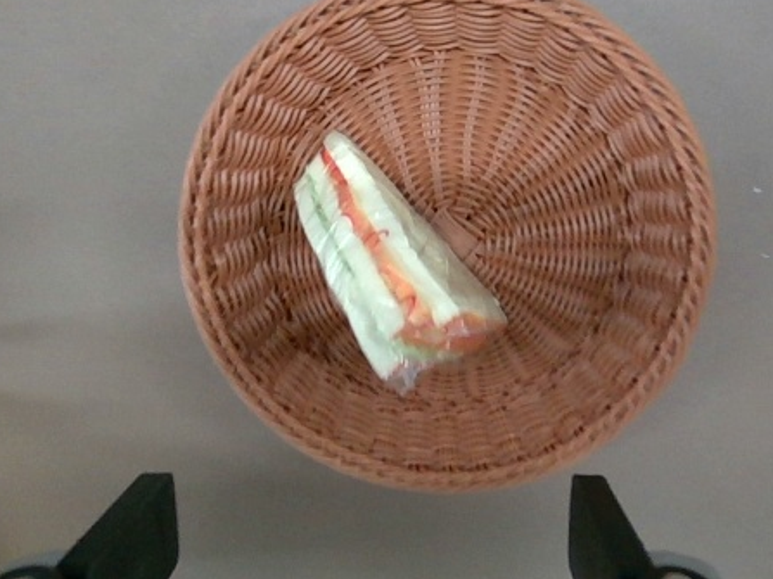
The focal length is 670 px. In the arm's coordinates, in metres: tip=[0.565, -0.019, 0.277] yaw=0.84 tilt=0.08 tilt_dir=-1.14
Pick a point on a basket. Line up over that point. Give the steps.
Basket: pixel (517, 118)
Going straight down, the gripper lands at: (409, 310)
Gap right in the image ≈ 0.058 m
Gap up in the image ≈ 0.081 m
Image right, in the arm's axes = (cos(yaw), sin(yaw)) = (cos(0.84), sin(0.84)) = (0.667, 0.745)
Image up, in the arm's axes = (-sin(yaw), cos(yaw)) = (-0.745, 0.667)
Move = gap right · image right + gap up · image up = 0.058 · (0.667, 0.745) + 0.081 · (-0.745, 0.667) = (-0.022, 0.097) m
Goal = tip + move = (0.565, -0.019) + (-0.022, 0.097) = (0.543, 0.078) m
Distance to move = √((-0.022)² + 0.097²) = 0.099 m
Lined up already (within 0.02 m)? 0.099 ≥ 0.02, so no
